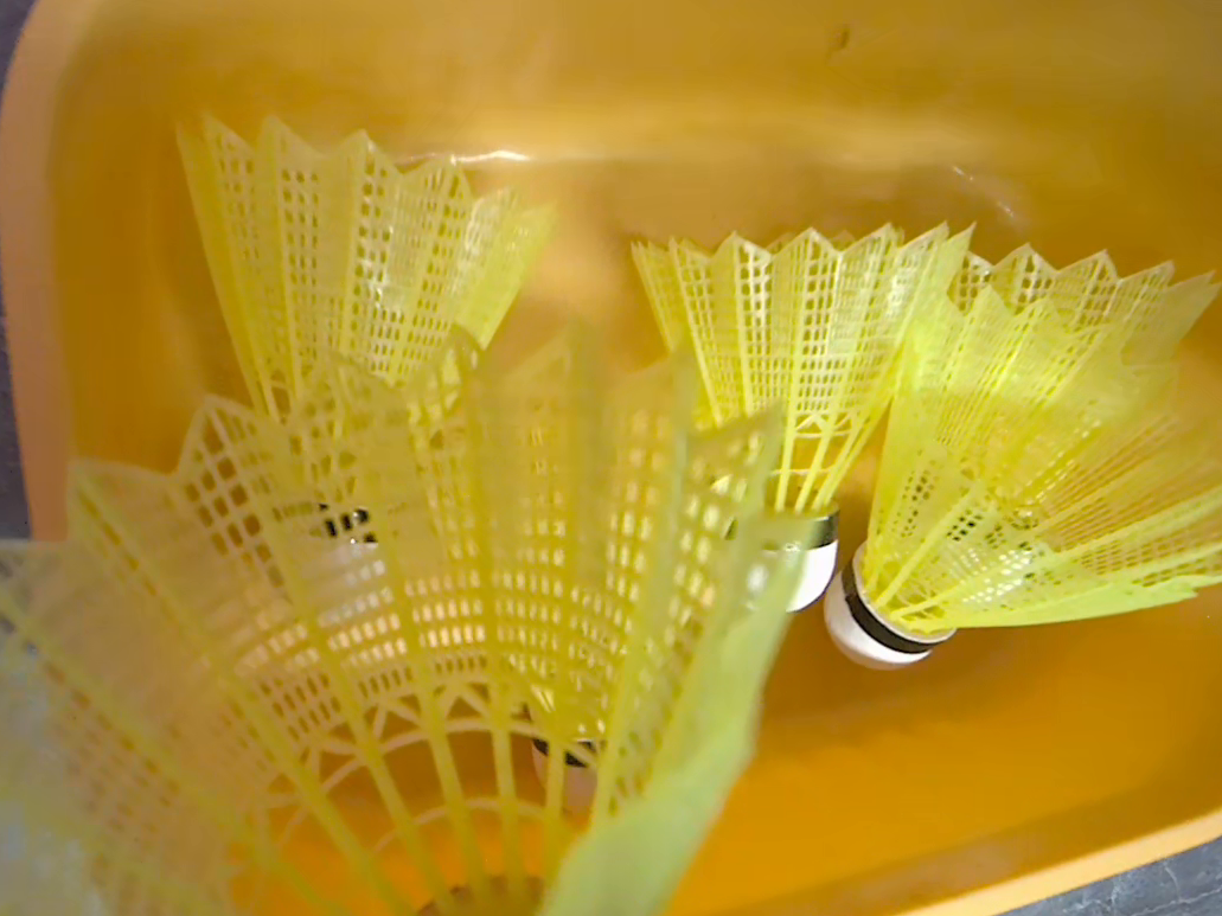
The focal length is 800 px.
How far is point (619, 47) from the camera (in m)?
0.15
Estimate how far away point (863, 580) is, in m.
0.18
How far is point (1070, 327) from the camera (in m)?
0.16
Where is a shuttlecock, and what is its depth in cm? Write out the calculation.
Pixel: (793, 320)
Edges: (800, 234), (827, 583)
Apparent span = sqrt((827 - 800)**2 + (583 - 234)**2) = 350 px
Actual span ~ 7.0 cm
Depth = focal length * actual span / apparent span = 800 * 7.0 / 350 = 16.0 cm
